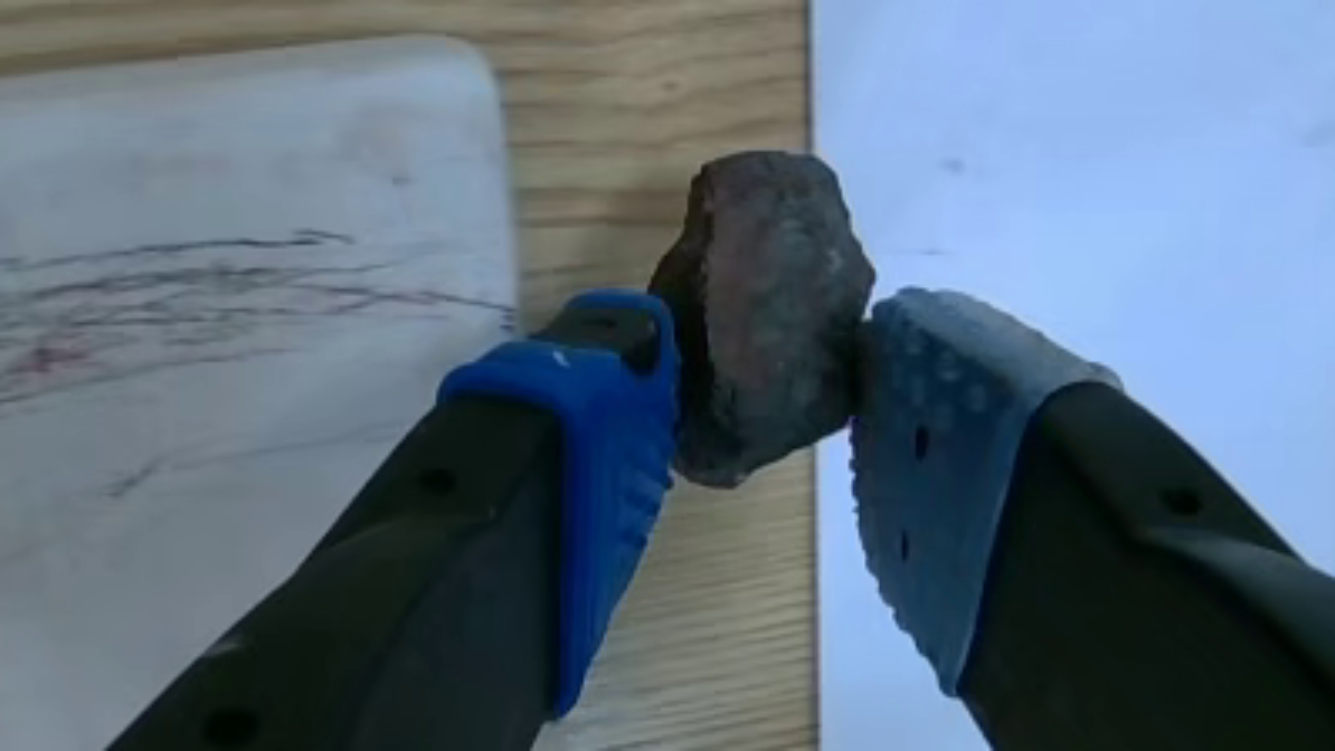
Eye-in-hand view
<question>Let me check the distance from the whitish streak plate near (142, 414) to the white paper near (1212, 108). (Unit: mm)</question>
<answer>110 mm</answer>
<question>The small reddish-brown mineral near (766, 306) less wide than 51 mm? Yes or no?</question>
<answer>Yes</answer>
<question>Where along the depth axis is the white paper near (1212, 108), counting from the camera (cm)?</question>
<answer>13.4 cm</answer>
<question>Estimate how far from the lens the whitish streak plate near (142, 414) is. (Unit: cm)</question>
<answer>12.3 cm</answer>
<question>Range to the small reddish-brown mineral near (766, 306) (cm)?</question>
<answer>14.1 cm</answer>
